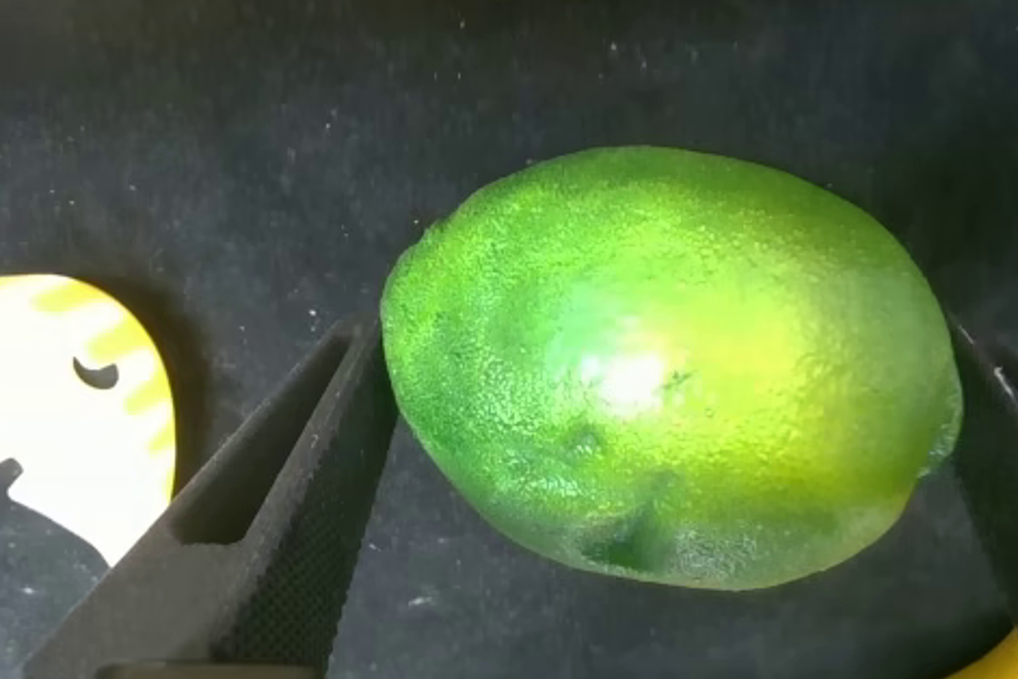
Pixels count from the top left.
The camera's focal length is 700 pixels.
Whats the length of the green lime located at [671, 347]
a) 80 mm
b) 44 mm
a)
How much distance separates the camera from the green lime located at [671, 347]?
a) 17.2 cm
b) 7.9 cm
b)
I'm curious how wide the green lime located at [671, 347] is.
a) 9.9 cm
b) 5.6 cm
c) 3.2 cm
b)
